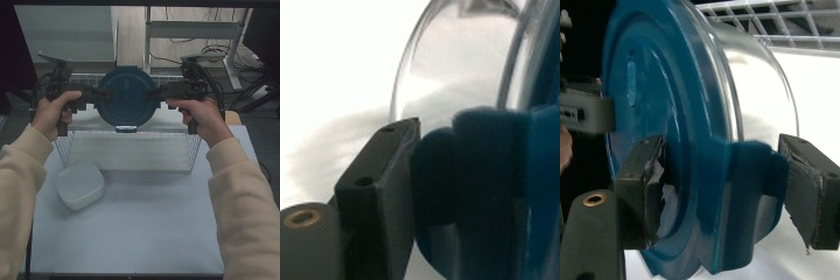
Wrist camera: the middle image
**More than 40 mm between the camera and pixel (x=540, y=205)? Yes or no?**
Yes.

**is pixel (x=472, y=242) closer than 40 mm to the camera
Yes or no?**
No.

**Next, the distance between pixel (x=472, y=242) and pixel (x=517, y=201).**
Around 16 mm.

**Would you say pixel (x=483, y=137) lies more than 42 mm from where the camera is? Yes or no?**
Yes.

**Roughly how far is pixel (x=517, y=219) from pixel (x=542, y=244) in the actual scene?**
Around 11 mm.

